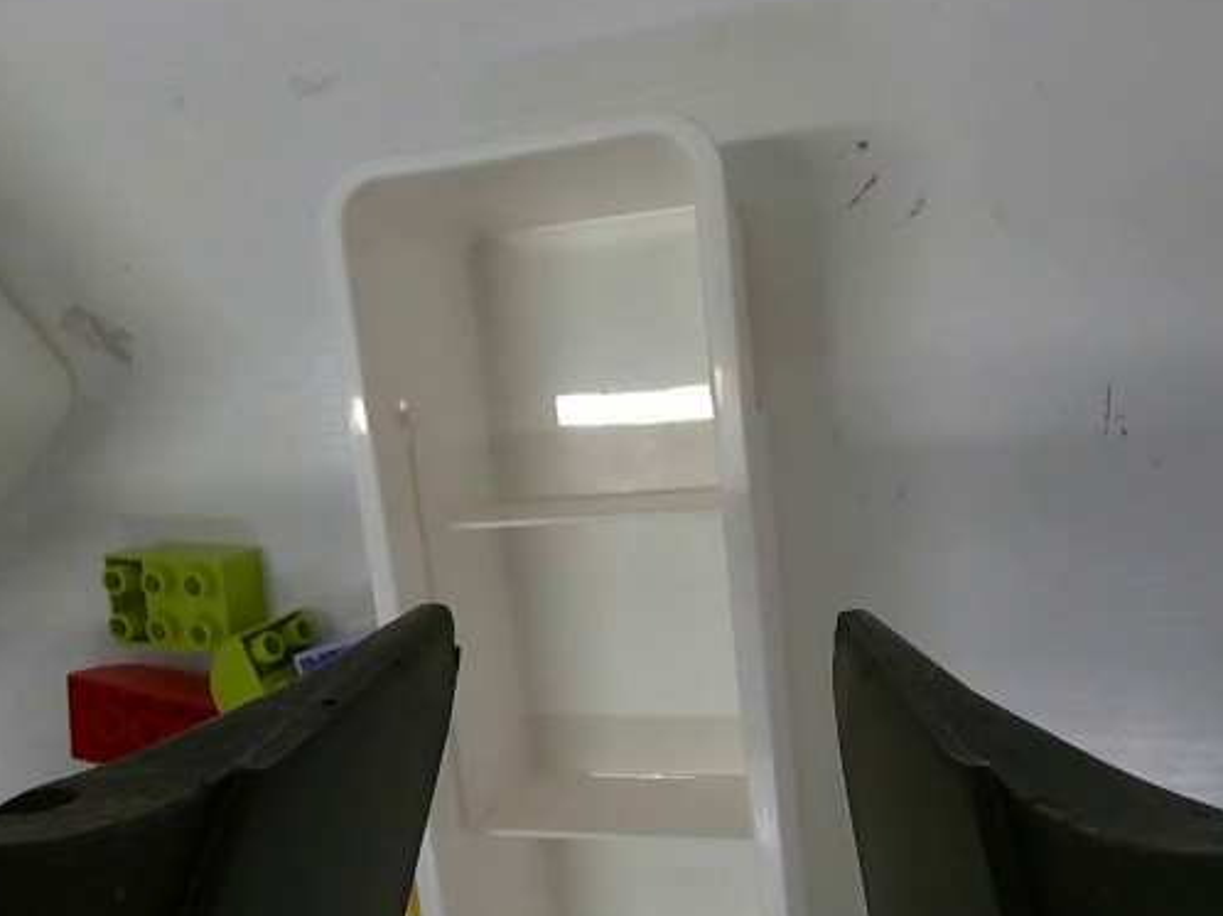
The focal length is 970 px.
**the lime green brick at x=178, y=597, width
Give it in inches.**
1.3 in

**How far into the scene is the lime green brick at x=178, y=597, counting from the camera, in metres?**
0.312 m

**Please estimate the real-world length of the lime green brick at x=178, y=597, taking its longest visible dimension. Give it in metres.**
0.052 m

